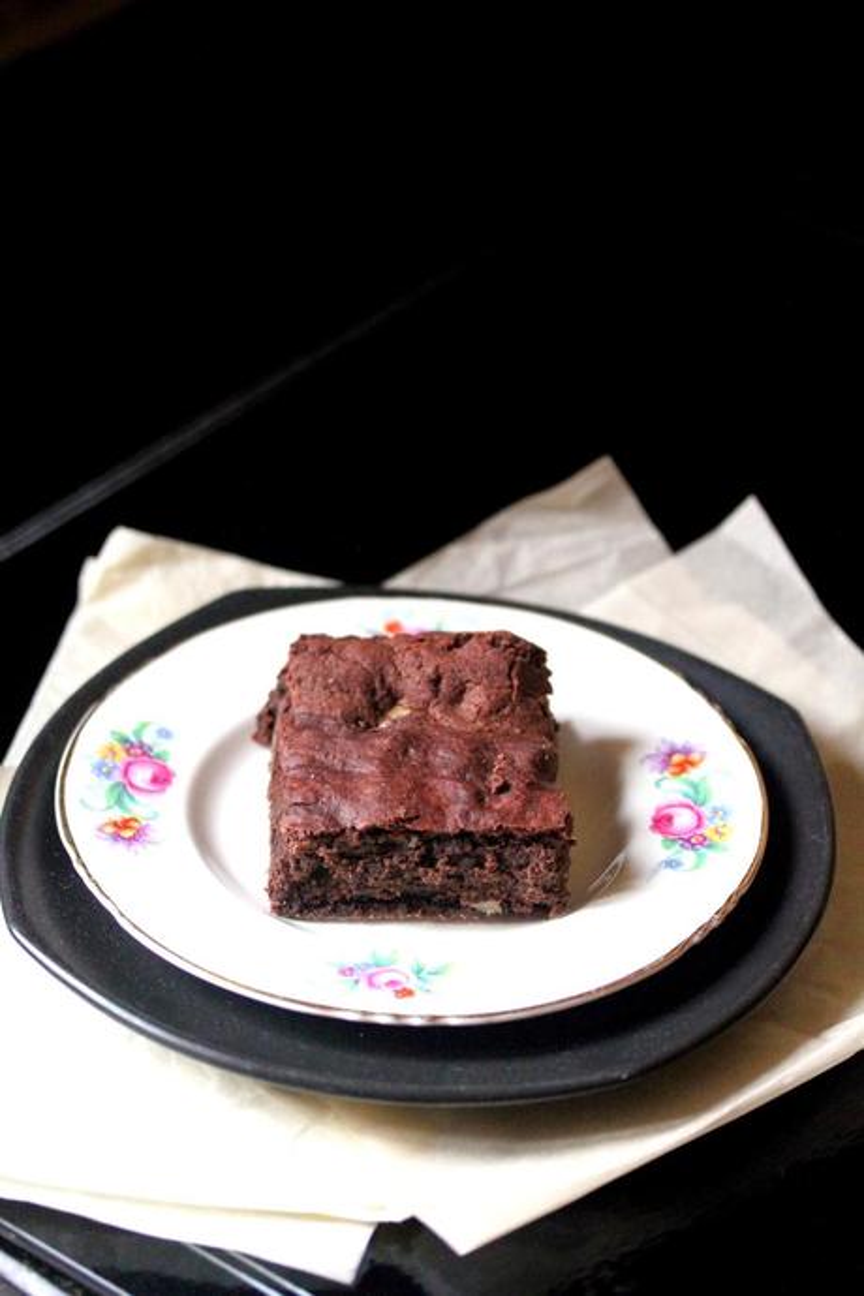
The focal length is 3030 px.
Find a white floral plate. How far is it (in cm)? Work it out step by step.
Position in the image: (417, 973)
Opposite edges: (57, 816), (761, 838)
Size in pixels = √((761 − 57)² + (838 − 816)²) = 704 px
True size ≈ 15.8 cm
Distance from the camera = focal length × true size / size in pixels = 3030 × 15.8 / 704 = 68.0 cm
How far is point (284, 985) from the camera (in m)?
0.628
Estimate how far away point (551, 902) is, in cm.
65.8
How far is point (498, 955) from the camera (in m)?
0.645
